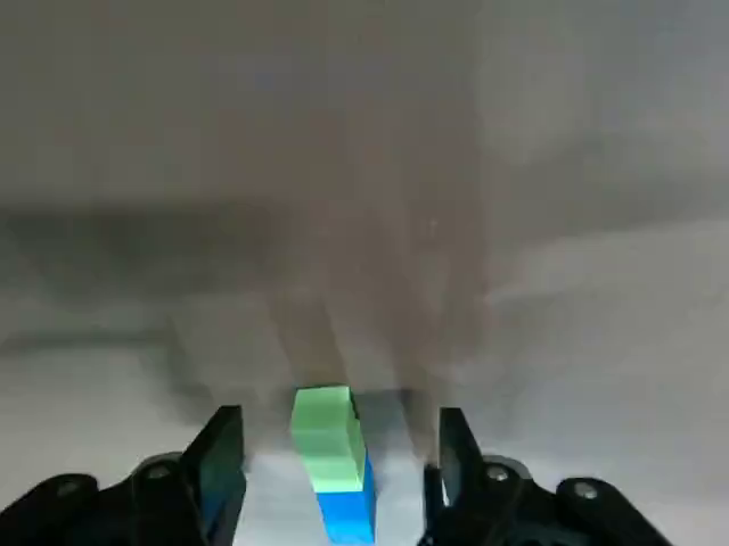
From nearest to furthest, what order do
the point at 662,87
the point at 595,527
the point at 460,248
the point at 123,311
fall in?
1. the point at 595,527
2. the point at 662,87
3. the point at 460,248
4. the point at 123,311

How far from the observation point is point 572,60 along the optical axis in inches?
4.08

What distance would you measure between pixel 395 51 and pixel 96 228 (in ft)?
0.342

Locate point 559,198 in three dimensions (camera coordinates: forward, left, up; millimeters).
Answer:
(122, -54, 22)

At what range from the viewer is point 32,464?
8.03 inches

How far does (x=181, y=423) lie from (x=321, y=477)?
0.066 m

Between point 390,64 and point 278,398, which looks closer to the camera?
point 390,64

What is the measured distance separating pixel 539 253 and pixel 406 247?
4.0cm

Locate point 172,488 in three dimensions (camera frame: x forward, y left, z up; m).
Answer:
(0.096, 0.042, -0.046)

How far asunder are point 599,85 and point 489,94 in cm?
2.6

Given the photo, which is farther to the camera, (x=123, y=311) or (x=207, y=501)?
(x=123, y=311)

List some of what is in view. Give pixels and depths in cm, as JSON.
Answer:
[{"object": "green cube", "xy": [326, 439], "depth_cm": 14.8}]

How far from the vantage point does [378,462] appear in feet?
0.608

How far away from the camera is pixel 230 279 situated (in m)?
0.144

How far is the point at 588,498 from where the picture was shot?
0.091m

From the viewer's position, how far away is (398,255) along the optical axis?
13.5cm

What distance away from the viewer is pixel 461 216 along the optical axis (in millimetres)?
127

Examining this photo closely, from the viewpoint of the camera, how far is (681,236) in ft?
0.408
